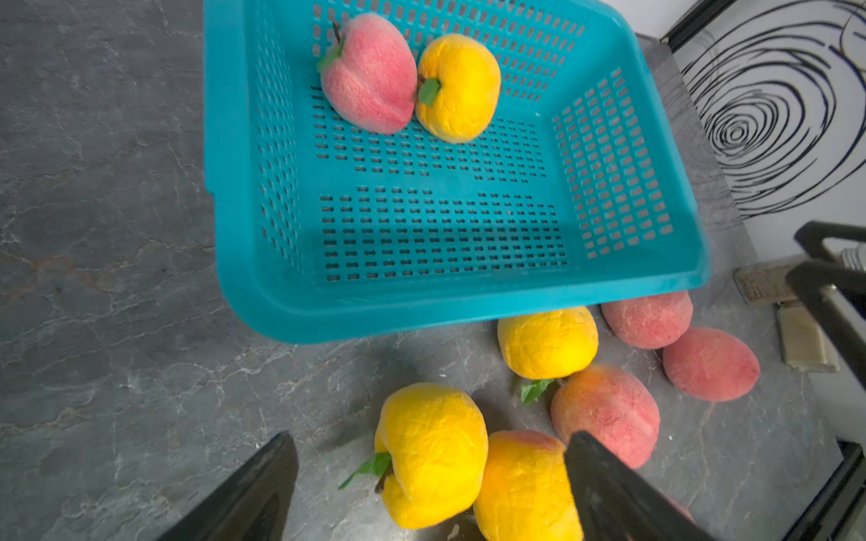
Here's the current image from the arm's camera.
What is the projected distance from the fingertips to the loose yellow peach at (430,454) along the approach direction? About 1.7 inches along the axis.
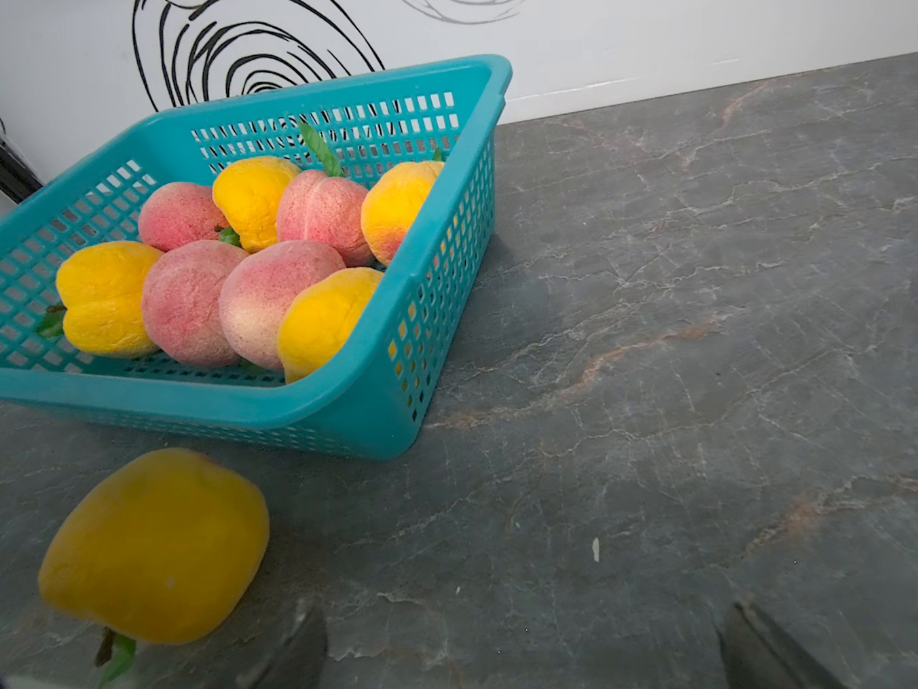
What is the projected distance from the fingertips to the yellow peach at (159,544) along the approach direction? About 2.3 inches along the axis.
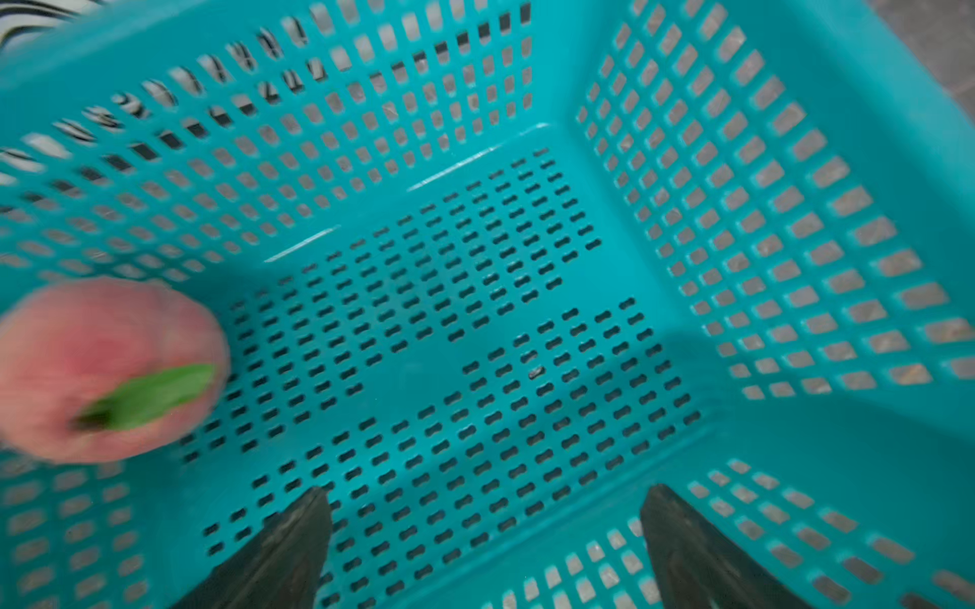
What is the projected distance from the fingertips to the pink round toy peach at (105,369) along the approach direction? About 1.8 inches along the axis.
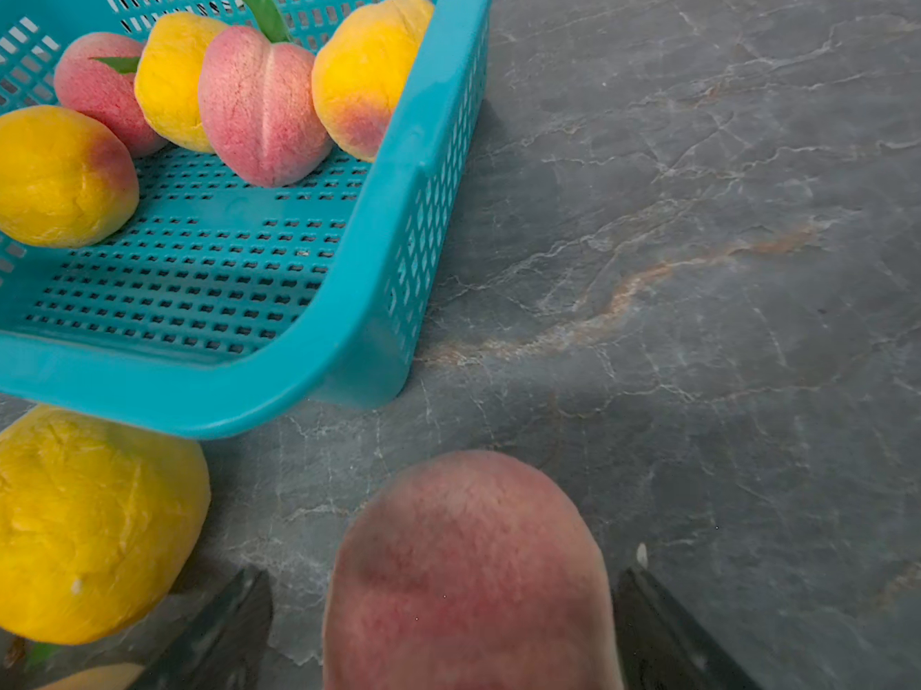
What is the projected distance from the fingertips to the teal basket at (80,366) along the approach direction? About 0.8 inches along the axis.
